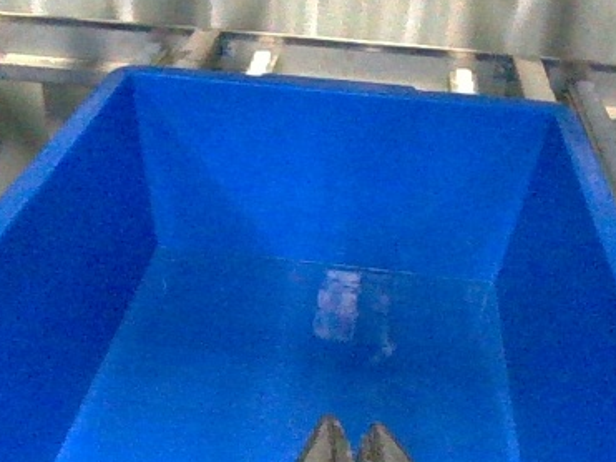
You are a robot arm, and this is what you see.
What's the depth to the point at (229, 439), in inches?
About 18.0 inches

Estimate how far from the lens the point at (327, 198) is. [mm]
About 615 millimetres

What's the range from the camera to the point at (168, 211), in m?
About 0.629 metres

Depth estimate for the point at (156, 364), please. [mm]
About 516 millimetres

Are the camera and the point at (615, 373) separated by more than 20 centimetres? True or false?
True

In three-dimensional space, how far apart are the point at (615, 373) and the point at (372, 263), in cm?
About 32.0 centimetres

